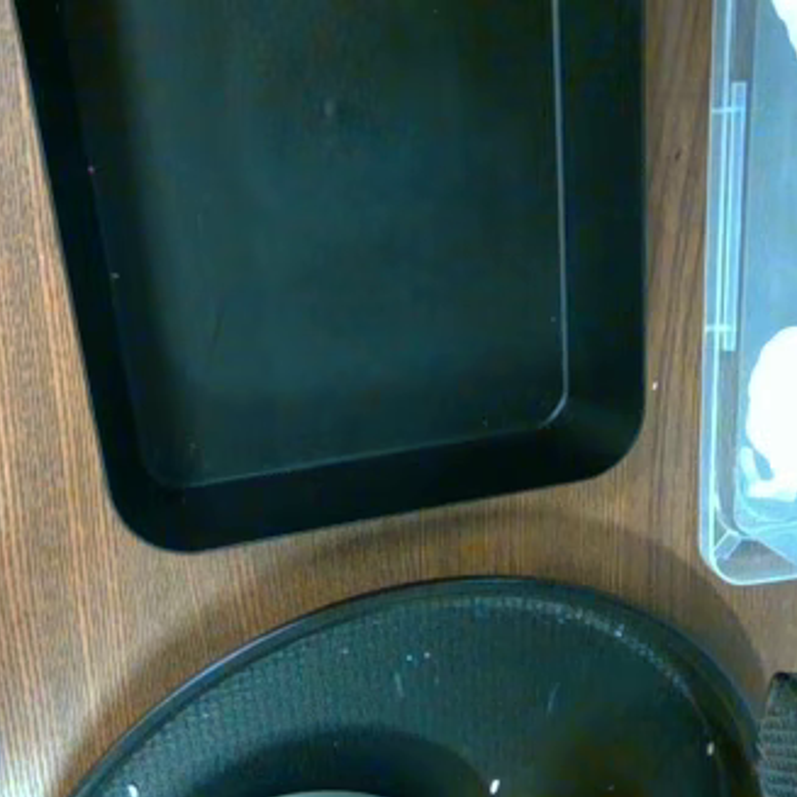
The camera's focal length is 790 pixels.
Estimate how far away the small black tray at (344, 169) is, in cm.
27.7
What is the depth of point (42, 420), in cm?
27.4
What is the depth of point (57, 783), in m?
0.309
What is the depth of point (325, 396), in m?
0.297
